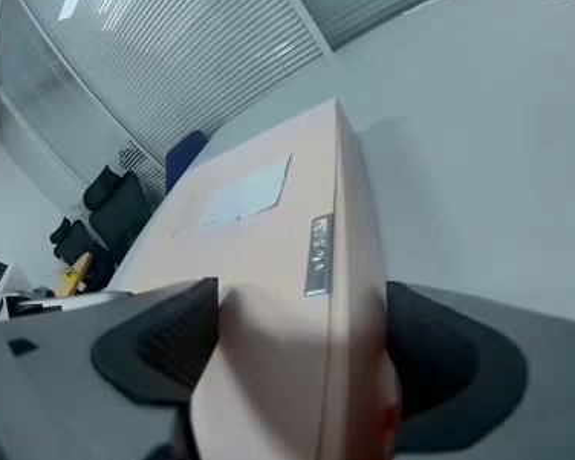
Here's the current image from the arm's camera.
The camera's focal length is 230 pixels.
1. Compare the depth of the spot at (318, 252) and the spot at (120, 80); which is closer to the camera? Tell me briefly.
The spot at (318, 252) is nearer.
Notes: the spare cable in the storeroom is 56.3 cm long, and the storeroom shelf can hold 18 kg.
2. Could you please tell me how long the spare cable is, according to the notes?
56.3 cm
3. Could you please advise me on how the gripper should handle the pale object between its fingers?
Hold it gently but firmly by its sides so that it isn't crushed or dropped.
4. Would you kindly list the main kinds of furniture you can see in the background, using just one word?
Chairs
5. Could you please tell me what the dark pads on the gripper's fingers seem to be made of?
Black rubber or soft plastic
